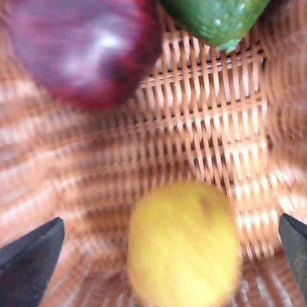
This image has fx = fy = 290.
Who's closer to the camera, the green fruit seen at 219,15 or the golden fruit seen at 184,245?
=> the green fruit
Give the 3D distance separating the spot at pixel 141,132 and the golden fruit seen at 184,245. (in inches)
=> 2.8 inches
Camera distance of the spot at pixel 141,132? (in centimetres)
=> 17.2 centimetres
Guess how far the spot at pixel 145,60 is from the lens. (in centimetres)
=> 12.1 centimetres
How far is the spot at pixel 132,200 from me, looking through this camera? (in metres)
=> 0.183 metres
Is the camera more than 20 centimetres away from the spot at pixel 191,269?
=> nope
